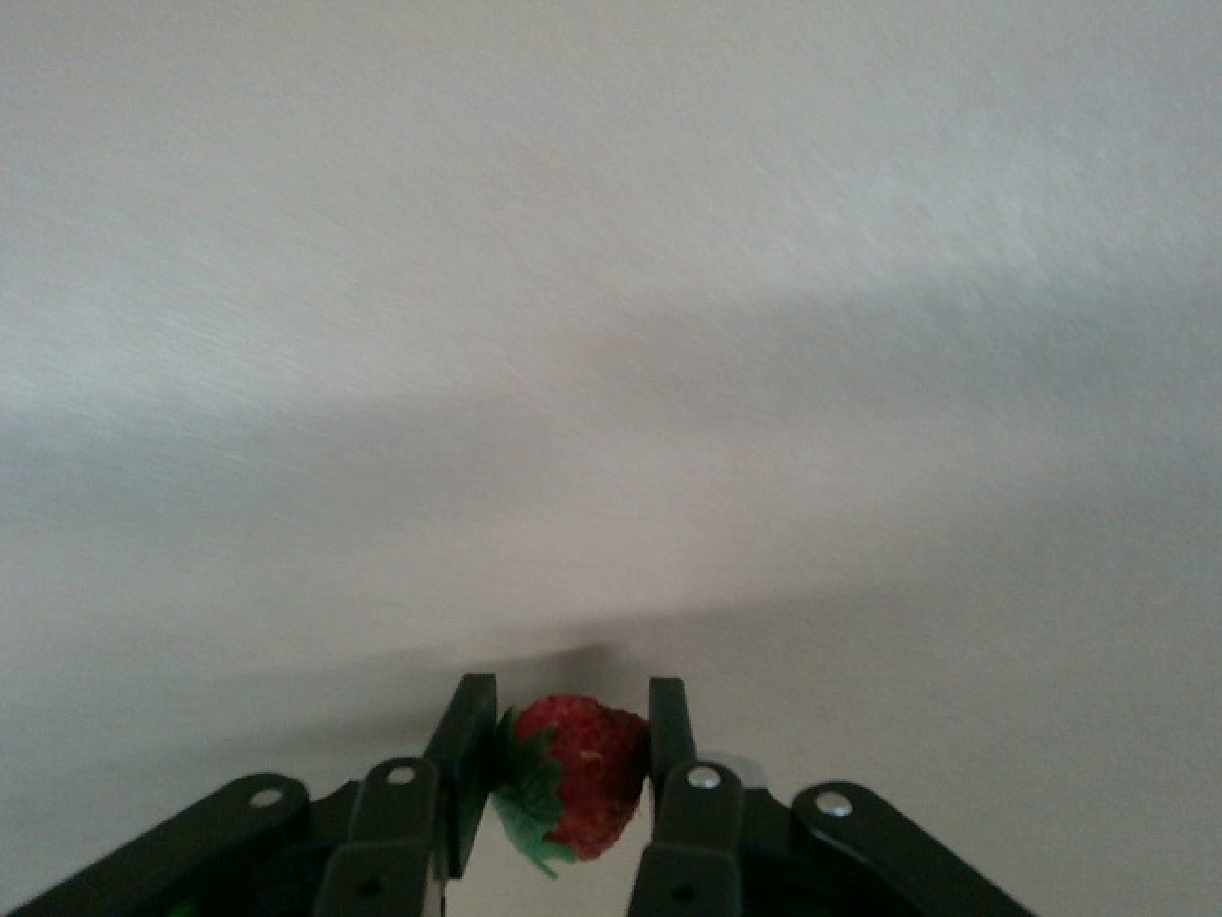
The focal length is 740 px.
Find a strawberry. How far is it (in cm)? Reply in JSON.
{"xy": [569, 753], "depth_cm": 13.9}
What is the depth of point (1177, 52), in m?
0.167
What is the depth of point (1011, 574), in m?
0.184
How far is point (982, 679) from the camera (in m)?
0.188
